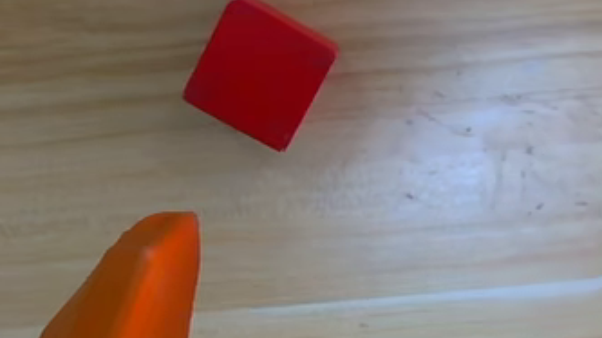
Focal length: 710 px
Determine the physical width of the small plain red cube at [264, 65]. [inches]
Approx. 1.5 in
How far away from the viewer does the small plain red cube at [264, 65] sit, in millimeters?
Approx. 241 mm
